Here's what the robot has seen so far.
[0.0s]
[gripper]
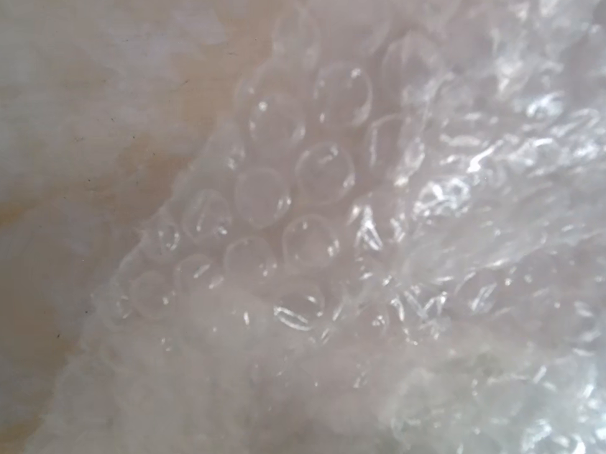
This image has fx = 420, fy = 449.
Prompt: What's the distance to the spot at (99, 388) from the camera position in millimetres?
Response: 148 mm

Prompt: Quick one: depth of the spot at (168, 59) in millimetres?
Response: 174 mm

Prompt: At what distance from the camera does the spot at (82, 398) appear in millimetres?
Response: 146 mm

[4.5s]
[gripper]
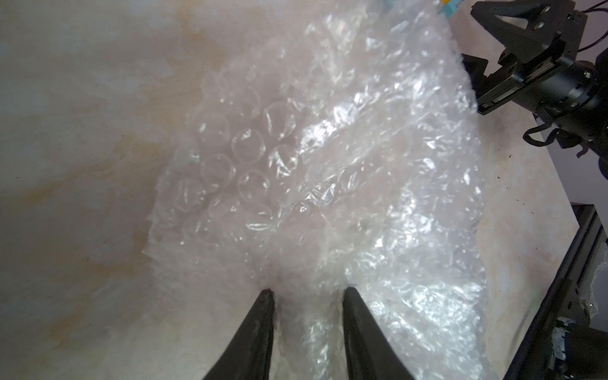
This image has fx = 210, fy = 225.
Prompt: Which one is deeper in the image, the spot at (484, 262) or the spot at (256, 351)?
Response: the spot at (484, 262)

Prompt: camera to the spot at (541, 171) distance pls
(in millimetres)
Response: 371 mm

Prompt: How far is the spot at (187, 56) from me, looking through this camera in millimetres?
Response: 159 mm

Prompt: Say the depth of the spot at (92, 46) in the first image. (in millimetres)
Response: 168 mm

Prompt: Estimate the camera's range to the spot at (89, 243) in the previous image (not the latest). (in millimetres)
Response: 155 mm

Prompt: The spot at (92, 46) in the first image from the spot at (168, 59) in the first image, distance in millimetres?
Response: 26 mm

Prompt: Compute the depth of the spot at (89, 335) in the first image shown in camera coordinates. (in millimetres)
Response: 150 mm

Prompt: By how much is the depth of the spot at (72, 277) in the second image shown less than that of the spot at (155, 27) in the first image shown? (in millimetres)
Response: 57 mm

